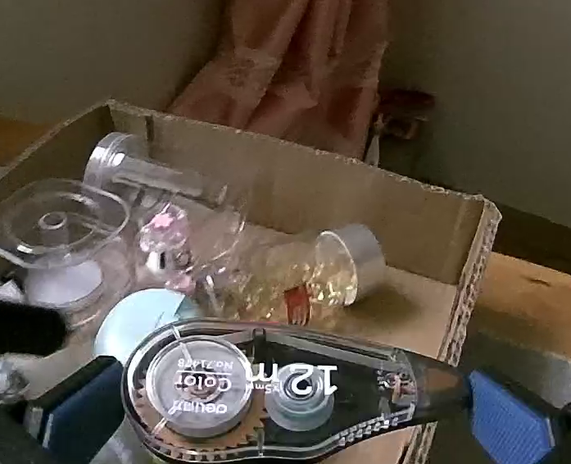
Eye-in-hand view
Input: Work out whether point <567, 311> or point <159, 317> is the more distant one.
Options: point <567, 311> | point <159, 317>
Output: point <567, 311>
Input: From this vantage point, how far off is point <401, 198>?
Options: 54.6 centimeters | 33.0 centimeters | 12.1 centimeters | 20.0 centimeters
Output: 33.0 centimeters
Input: What's the distance between point <118, 267> and point <289, 70>?
Options: 138.0 centimeters | 64.0 centimeters
Output: 64.0 centimeters
